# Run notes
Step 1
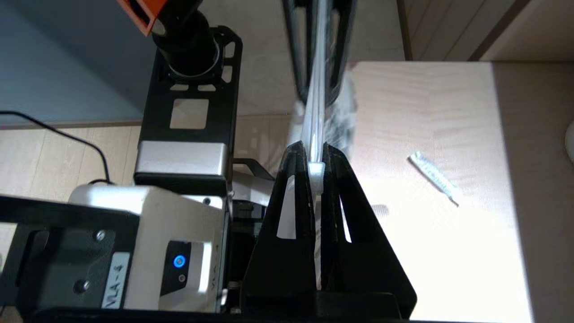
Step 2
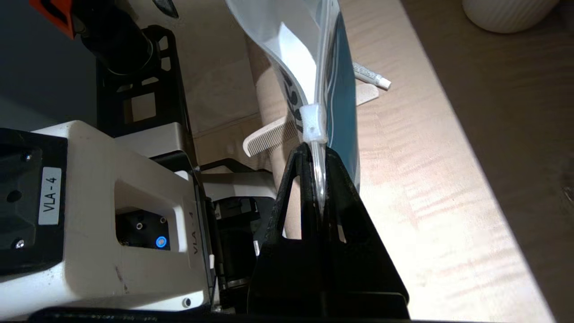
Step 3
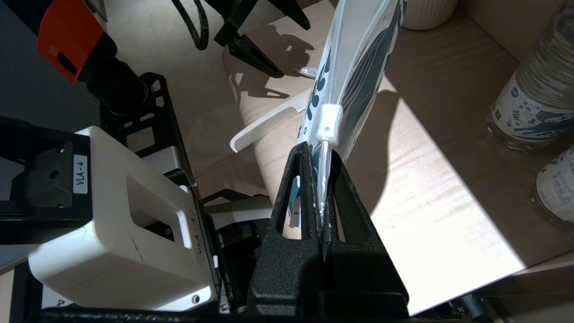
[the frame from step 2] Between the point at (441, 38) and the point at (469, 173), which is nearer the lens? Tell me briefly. Should be the point at (469, 173).
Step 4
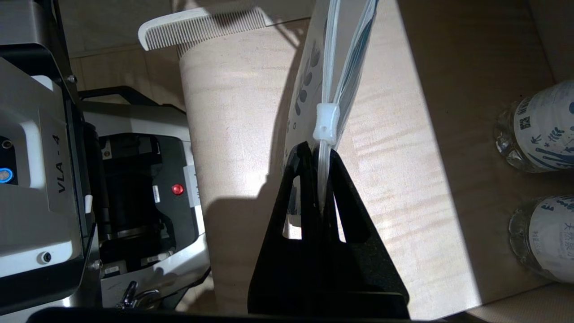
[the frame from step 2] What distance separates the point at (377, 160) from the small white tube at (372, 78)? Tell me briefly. 95 mm or so.
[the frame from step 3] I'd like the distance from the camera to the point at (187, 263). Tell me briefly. Looks like 377 mm.
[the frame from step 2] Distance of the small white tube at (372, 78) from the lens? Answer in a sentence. Its depth is about 324 mm.
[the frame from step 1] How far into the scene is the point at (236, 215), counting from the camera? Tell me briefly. Somewhere near 905 mm.
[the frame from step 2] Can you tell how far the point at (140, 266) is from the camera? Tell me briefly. About 260 mm.
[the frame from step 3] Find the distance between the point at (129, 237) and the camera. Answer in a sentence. The point at (129, 237) sits about 271 mm away.
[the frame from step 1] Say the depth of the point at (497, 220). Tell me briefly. About 300 mm from the camera.
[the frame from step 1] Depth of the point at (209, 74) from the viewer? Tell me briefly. Close to 488 mm.
